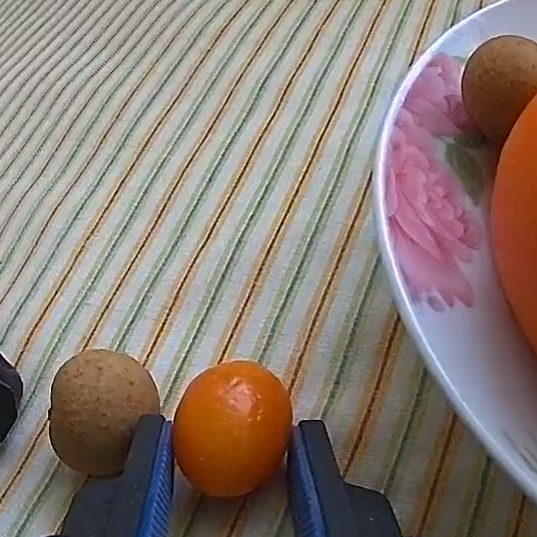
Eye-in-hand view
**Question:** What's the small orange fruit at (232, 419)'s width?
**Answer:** 2.3 cm

